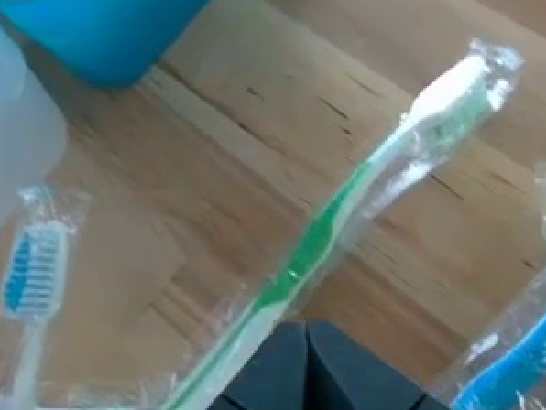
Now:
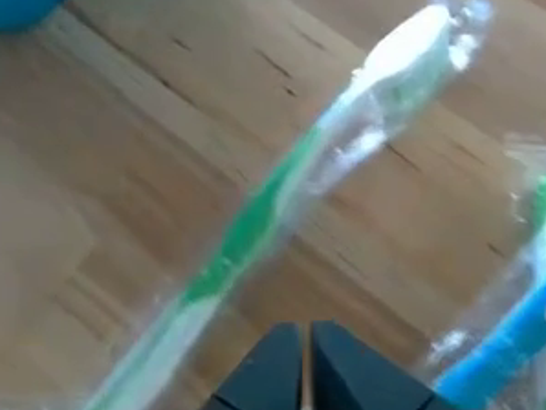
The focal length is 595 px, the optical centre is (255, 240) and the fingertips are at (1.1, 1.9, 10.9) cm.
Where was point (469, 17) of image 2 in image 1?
[500, 65]
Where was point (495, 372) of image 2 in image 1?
[526, 370]
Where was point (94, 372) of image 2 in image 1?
[181, 365]
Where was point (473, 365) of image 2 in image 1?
[506, 364]
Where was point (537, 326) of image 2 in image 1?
out of view
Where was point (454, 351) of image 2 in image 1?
[489, 352]
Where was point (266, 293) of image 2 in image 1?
[326, 301]
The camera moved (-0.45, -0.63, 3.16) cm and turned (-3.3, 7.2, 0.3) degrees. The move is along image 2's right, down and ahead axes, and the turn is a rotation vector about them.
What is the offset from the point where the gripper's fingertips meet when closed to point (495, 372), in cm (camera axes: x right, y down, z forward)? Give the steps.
Match in image 1: (526, 370)
Lens distortion: small
With the camera's turn undone = (526, 370) rotated by (3.3, -7.2, -0.3) degrees = (438, 328)
Shift in x = 438 − 495 = -57 px
Pixels from centre = 438 − 255 = 183 px
Depth = (focal length × move right − pixels from centre × move ahead) / shift = (595 × (-0.45) − 183 × 3.16) / (-57) = (-267.75 − 578.28) / (-57) = -846.03 / (-57) = 14.8 cm
Right of the camera = (x − centre x) × depth / focal length = (495 − 255) × 14.8 / 595 = 6.0 cm
Down from the camera = (y − centre y) × depth / focal length = (372 − 240) × 14.8 / 595 = 3.3 cm
Offset = (right, down, depth) − fingertips = (6.0, 3.3, 14.8) − (1.1, 1.9, 10.9) = (4.9, 1.4, 3.9) cm
If I closed now, would that point be between the fingertips? no
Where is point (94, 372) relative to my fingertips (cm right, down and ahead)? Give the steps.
Match in image 1: (181, 365)
Lens distortion: small
With the camera's turn undone = (181, 365) rotated by (3.3, -7.2, -0.3) degrees = (105, 333)
Shift in y = 333 − 372 = -39 px
Pixels from centre = 333 − 240 = 93 px
Depth = (focal length × move down − pixels from centre × move ahead) / shift = (595 × (-0.63) − 93 × 3.16) / (-39) = (-374.85 − 293.88) / (-39) = -668.73 / (-39) = 17.1 cm
Right of the camera = (x − centre x) × depth / focal length = (94 − 255) × 17.1 / 595 = -4.6 cm
Down from the camera = (y − centre y) × depth / focal length = (372 − 240) × 17.1 / 595 = 3.8 cm
Offset = (right, down, depth) − fingertips = (-4.6, 3.8, 17.1) − (1.1, 1.9, 10.9) = (-5.7, 1.9, 6.2) cm
If I closed now, would that point be between the fingertips? no
